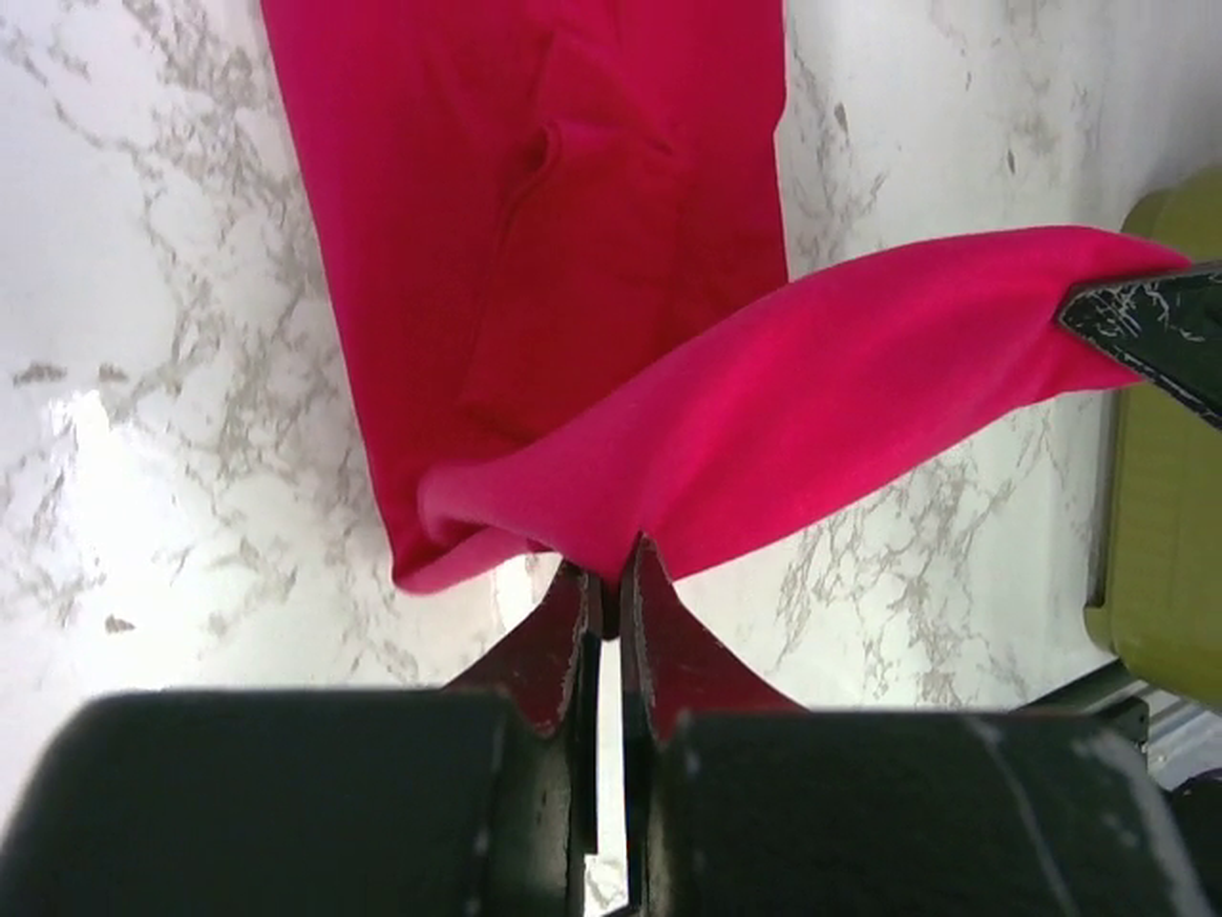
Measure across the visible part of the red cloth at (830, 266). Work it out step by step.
Real size ≈ 27.1 cm
Opposite edges: (333, 296), (1158, 247)
Size in pixels = √((1158 - 333)² + (296 - 247)²) = 826 px
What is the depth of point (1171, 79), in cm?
48.1
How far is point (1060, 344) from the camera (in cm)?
23.2
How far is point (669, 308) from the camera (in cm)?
33.2
